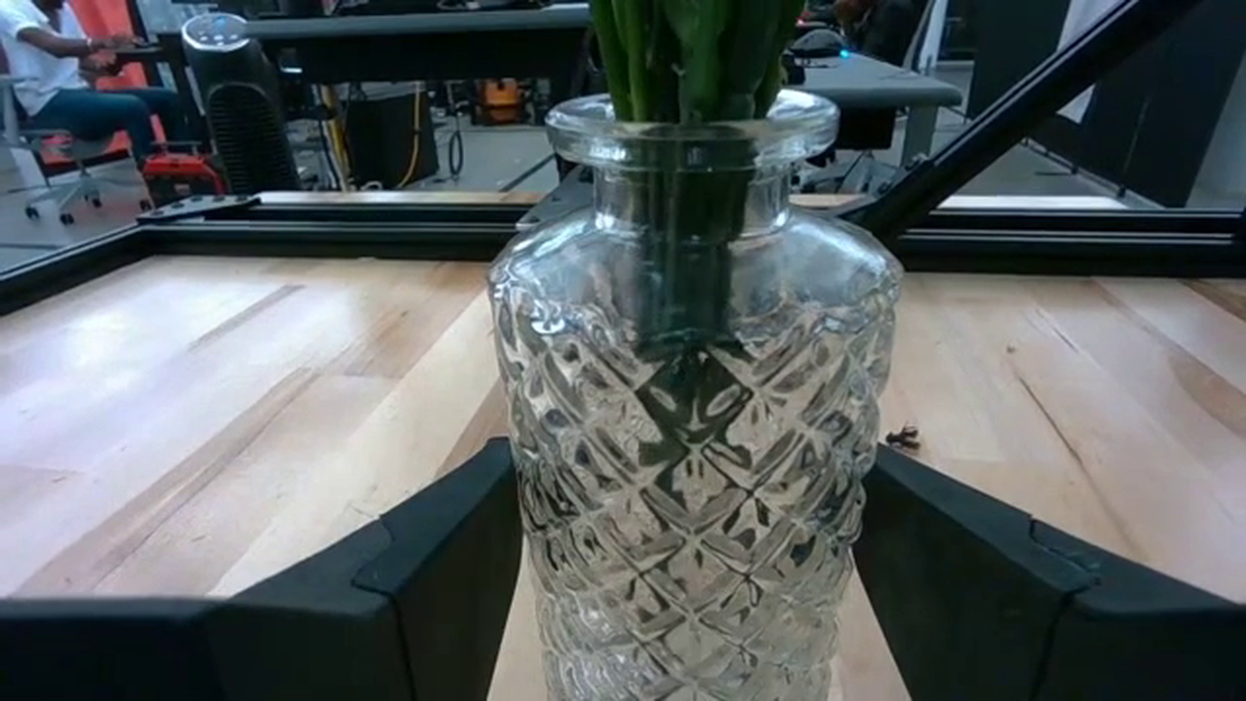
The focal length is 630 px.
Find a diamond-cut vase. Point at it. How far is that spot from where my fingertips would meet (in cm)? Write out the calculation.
Where the fingertips would meet: at (687, 467), depth ≈ 11.0 cm
Diamond-cut vase: at (694, 388), depth ≈ 7.2 cm
Forward = object depth − fingertip depth = 7.2 − 11.0 = -3.8 cm
Right of the fingertips ≈ -0.3 cm
Down from the fingertips ≈ -1.5 cm
Distance = √(forward² + right² + down²) = √((-3.8)² + (-0.3)² + (-1.5)²) = 4.1 cm
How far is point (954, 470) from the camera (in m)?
0.22
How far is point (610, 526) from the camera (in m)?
0.08
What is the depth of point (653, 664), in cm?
9.0
